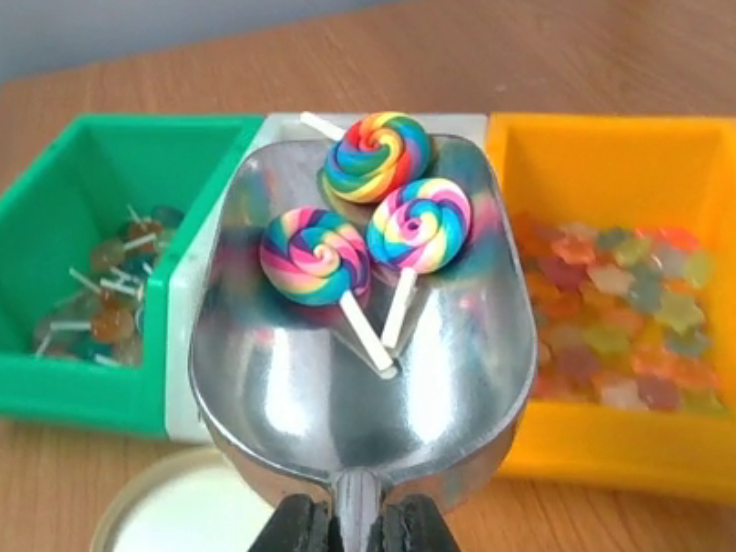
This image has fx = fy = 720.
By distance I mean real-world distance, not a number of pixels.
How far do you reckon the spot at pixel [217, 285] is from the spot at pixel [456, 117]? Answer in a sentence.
From the spot at pixel [217, 285] to the spot at pixel [456, 117] it is 10 in.
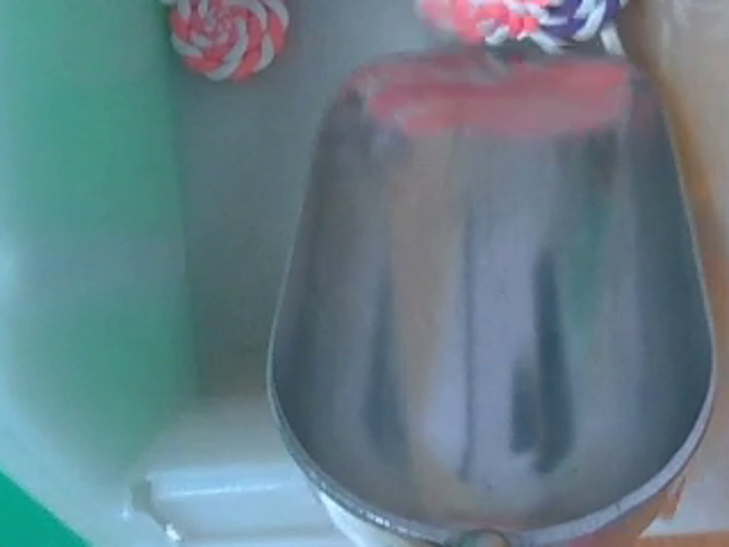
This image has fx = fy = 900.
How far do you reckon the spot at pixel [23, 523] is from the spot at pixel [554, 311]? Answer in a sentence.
From the spot at pixel [23, 523] to the spot at pixel [554, 311] it is 4 in.
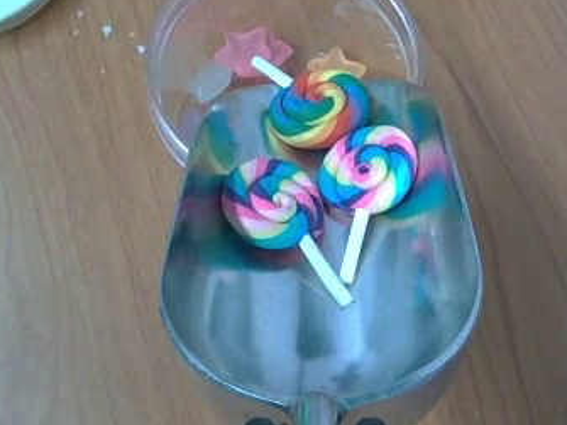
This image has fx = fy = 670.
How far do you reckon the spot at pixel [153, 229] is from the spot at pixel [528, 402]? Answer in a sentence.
From the spot at pixel [153, 229] to the spot at pixel [528, 402] it is 6 in.
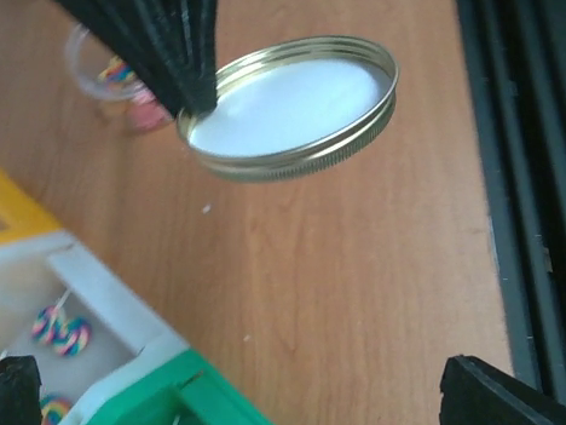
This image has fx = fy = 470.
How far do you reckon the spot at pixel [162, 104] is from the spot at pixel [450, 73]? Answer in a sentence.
From the spot at pixel [162, 104] to the spot at pixel [450, 73] it is 10 in.
